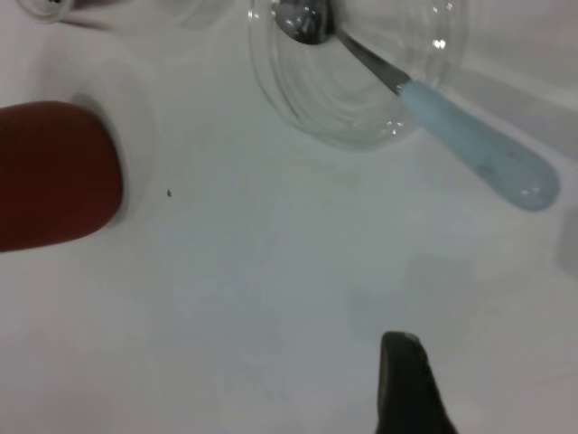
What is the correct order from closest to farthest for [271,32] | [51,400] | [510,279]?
[510,279] → [271,32] → [51,400]

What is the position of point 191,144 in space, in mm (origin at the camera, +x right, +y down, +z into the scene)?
(-52, -44, 309)

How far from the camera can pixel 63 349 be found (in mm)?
543

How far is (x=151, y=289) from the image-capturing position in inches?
15.19

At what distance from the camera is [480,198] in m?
0.20

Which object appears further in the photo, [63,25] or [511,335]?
[63,25]

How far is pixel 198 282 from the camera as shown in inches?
13.44

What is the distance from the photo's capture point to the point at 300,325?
284mm

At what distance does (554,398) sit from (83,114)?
1.036 feet

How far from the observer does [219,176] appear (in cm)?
29.9

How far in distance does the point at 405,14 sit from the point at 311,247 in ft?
0.37

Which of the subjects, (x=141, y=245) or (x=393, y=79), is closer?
(x=393, y=79)

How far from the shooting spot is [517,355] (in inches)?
7.97

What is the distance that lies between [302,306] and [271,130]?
90 millimetres

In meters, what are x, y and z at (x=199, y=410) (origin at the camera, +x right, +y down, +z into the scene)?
(-0.060, 0.130, 0.384)

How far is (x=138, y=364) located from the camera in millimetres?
433

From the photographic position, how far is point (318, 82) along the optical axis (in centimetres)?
23.6

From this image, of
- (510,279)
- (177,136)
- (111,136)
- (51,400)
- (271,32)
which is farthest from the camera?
(51,400)

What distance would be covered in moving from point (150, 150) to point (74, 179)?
0.05 m

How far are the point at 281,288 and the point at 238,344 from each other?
2.42 inches

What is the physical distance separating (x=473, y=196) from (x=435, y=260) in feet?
0.10

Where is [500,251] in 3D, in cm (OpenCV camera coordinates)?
(7.7, 1.0, 19.7)

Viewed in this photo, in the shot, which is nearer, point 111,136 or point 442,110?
point 442,110
